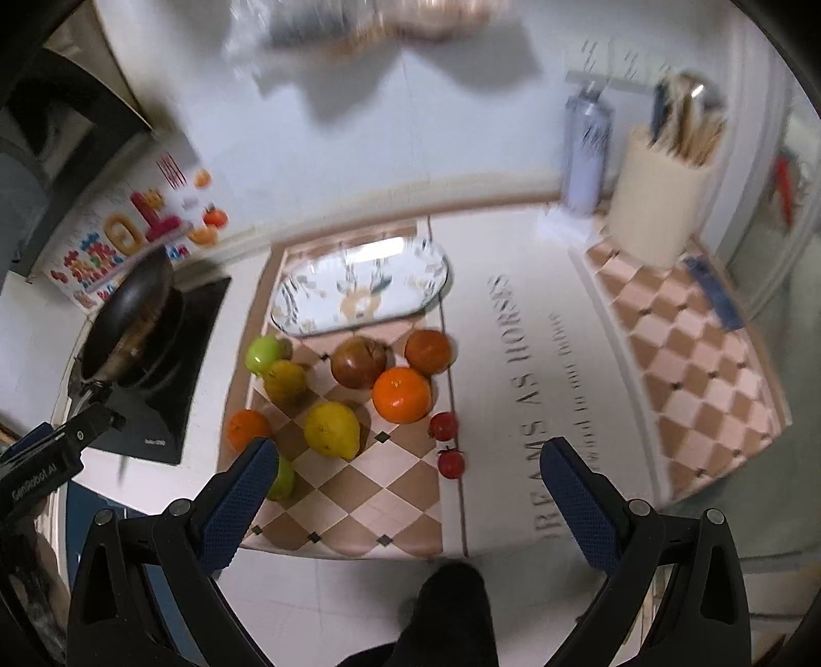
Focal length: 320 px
| distant one of the oval plate, the yellow lemon seen at (x=332, y=425) | The oval plate |
| the orange seen at (x=403, y=399) physical width | 6.4 cm |
| the yellow lemon seen at (x=332, y=425) breadth | 6.1 cm |
| measured depth of the orange seen at (x=403, y=399) | 32.8 cm |
